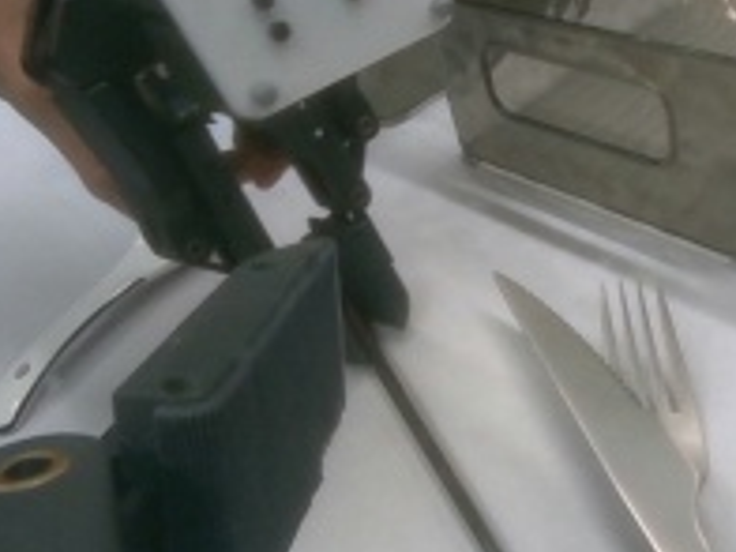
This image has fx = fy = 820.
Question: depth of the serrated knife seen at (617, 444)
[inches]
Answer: 8.2

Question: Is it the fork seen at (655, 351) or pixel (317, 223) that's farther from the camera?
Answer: pixel (317, 223)

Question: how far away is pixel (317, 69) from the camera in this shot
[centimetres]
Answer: 20.4

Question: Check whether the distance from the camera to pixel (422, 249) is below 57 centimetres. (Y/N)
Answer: Y

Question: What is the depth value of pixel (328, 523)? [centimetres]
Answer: 23.2

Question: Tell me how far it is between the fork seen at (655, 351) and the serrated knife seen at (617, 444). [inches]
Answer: 1.7

